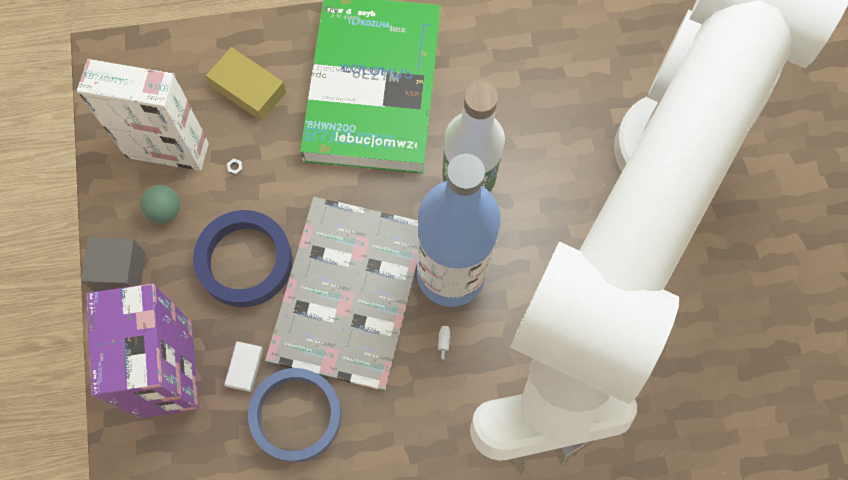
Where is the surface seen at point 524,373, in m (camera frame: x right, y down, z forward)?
(0.108, 0.143, 1.008)

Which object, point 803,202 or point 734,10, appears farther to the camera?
point 803,202

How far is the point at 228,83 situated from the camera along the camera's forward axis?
1080mm

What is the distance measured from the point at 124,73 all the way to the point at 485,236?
0.39 meters

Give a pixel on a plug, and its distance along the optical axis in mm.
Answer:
(443,341), 1006 mm

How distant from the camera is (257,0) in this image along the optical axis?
7.172 ft

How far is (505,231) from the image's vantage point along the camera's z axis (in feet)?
3.47

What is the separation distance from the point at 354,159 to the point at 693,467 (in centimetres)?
49.2

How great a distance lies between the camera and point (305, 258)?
40.70 inches

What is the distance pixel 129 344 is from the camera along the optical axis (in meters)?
0.85

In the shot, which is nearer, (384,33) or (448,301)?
(448,301)

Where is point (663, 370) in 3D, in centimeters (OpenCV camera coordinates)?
(25.7, 14.0, 101.1)

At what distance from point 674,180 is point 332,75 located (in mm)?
499

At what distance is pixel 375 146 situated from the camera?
1.05m

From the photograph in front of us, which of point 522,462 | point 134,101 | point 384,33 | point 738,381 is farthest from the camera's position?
point 384,33

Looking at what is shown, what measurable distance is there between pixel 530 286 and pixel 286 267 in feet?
0.88

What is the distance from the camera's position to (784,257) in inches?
41.40

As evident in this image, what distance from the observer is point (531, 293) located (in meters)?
1.03
